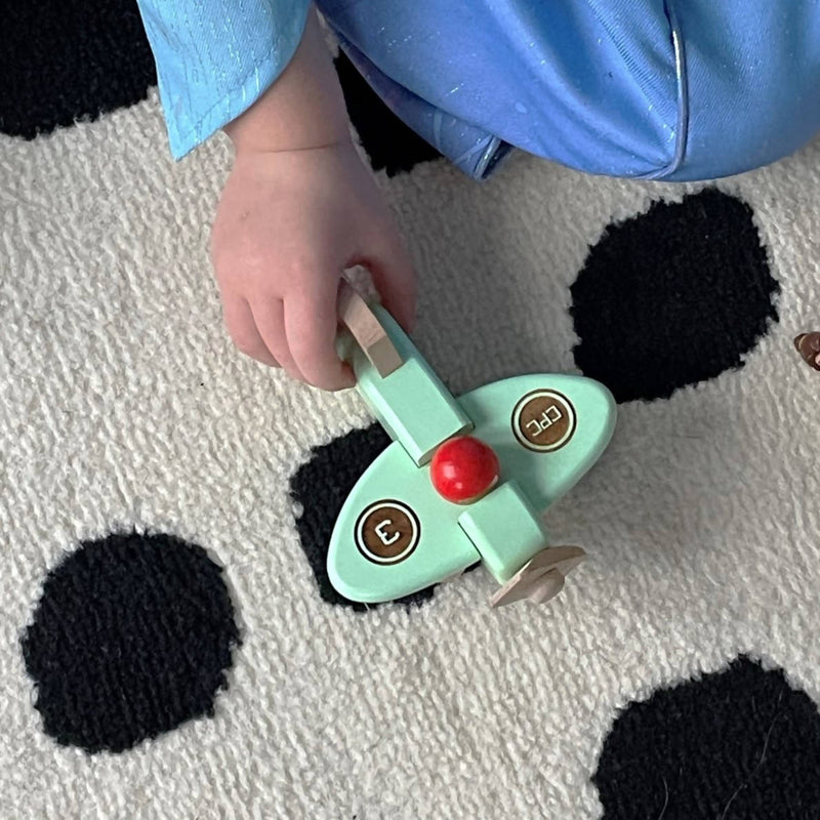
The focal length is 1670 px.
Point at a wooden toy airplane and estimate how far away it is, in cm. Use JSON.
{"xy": [459, 469], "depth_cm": 59.3}
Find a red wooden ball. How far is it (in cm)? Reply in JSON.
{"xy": [463, 469], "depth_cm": 59.3}
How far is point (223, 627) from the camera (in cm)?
64.2
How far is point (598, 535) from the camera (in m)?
0.650
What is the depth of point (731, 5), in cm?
61.0
